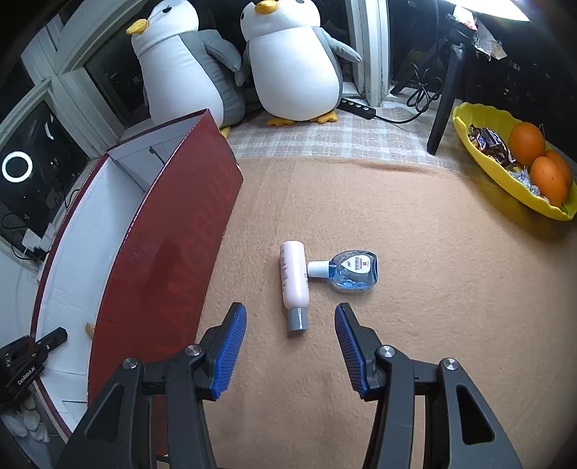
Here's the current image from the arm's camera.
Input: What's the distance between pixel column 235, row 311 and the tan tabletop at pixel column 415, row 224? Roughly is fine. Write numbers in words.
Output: eighteen centimetres
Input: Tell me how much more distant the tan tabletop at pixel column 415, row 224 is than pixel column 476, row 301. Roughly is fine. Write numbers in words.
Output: five centimetres
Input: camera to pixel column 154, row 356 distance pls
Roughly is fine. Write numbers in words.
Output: thirteen centimetres
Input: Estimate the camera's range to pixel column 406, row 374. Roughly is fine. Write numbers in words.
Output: six centimetres
